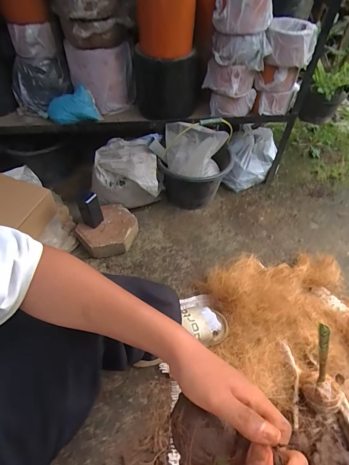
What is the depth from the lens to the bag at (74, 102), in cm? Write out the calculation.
Edge pixels: (47, 115), (101, 115)
Actual size across the line of sight ≈ 17.6 cm
Size in the image = 101 - 47 = 54 px
Focal length ≈ 290 px
Distance = focal length × actual size / size in the image = 290 × 17.6 / 54 = 94.5 cm
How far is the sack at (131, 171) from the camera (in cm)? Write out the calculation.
Edge pixels: (129, 140), (129, 209)
Actual size across the line of sight ≈ 25.5 cm
Size in the image = 209 - 140 = 69 px
Distance = focal length × actual size / size in the image = 290 × 25.5 / 69 = 107.2 cm
